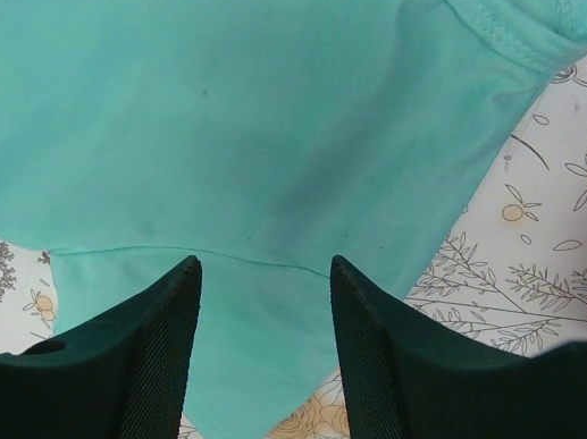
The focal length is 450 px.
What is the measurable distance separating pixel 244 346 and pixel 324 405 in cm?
5.6

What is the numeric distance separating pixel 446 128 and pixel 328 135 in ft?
0.167

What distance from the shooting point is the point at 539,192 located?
0.658 feet

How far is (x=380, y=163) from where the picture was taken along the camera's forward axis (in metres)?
0.204

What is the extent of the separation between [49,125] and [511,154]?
218mm

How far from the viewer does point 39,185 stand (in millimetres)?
226

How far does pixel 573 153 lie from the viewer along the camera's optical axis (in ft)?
0.635

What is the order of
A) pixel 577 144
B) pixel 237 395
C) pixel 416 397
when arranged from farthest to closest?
pixel 237 395, pixel 577 144, pixel 416 397

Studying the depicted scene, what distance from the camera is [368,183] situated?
0.208 m

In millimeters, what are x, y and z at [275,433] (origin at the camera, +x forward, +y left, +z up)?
(265, 11, -126)

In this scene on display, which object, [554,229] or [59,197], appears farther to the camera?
[59,197]

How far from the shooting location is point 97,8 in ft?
0.636

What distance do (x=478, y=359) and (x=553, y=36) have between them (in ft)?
0.535

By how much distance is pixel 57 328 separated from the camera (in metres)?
0.255

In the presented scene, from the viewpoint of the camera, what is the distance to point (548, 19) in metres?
0.178

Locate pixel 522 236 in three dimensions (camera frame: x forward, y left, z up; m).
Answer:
(0.208, -0.104, -0.008)

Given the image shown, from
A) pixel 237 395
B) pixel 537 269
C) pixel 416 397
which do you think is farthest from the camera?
pixel 237 395

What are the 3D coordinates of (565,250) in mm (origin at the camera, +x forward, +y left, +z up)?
(208, -123, -14)

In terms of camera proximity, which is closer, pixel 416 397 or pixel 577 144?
pixel 416 397

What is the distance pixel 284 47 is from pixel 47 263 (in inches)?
6.93

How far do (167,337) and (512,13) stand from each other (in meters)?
0.177

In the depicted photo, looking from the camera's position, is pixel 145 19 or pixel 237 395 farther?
pixel 237 395

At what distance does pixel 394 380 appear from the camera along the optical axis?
0.073 meters
